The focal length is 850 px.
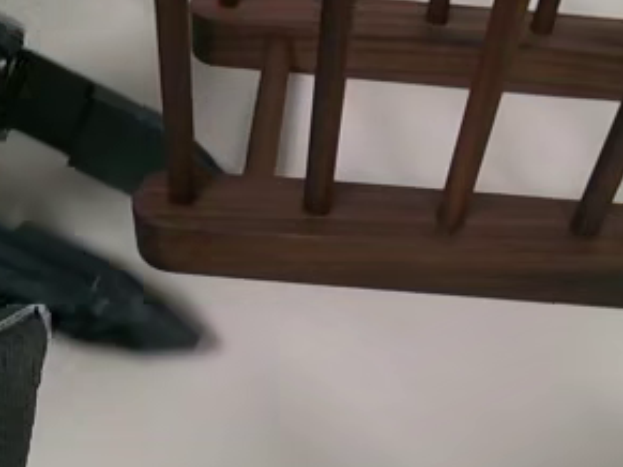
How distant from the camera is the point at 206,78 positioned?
0.308 metres

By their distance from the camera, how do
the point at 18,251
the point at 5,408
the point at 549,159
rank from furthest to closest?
the point at 549,159
the point at 18,251
the point at 5,408

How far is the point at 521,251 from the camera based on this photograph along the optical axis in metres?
0.236

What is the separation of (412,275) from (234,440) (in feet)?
0.236

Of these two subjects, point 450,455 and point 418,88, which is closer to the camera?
point 450,455

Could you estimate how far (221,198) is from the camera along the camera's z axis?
238mm

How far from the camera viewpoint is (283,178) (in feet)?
0.813

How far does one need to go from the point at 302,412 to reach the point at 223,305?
40mm

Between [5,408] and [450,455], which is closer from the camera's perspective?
[5,408]

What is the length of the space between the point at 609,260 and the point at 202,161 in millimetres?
117

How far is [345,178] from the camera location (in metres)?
0.275

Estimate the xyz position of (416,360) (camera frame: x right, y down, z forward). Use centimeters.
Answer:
(2.8, 3.4, 22.6)

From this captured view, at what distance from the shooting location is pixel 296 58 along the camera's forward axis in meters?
0.311

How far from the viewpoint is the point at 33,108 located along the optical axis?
243mm

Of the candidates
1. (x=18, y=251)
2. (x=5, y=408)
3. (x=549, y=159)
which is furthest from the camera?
(x=549, y=159)

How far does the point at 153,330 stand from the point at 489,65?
4.16 inches

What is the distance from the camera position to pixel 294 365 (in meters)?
0.221

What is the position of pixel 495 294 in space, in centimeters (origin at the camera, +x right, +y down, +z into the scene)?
(5.2, 1.8, 24.3)

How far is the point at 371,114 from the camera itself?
0.988ft

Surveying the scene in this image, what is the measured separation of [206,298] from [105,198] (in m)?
0.050

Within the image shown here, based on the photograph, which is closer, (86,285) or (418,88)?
(86,285)

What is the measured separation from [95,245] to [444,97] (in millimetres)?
140

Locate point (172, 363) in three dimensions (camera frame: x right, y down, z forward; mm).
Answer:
(-36, 34, 217)
